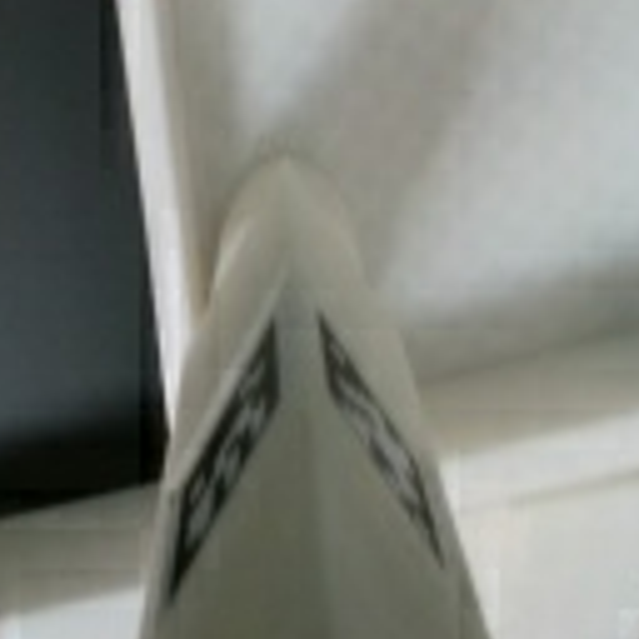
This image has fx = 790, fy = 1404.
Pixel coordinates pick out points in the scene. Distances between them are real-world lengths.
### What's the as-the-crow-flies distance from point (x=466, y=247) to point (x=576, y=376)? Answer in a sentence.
The actual distance between point (x=466, y=247) and point (x=576, y=376) is close to 3 centimeters.

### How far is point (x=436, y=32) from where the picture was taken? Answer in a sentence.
Point (x=436, y=32) is at a depth of 18 centimeters.

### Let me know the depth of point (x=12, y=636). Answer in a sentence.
The range from the camera to point (x=12, y=636) is 17 centimeters.

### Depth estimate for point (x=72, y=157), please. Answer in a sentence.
The depth at point (x=72, y=157) is 18 centimeters.

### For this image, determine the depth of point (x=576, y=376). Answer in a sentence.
Point (x=576, y=376) lies at roughly 18 centimeters from the camera.

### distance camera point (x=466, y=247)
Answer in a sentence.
The camera sees point (x=466, y=247) at a depth of 18 centimeters.

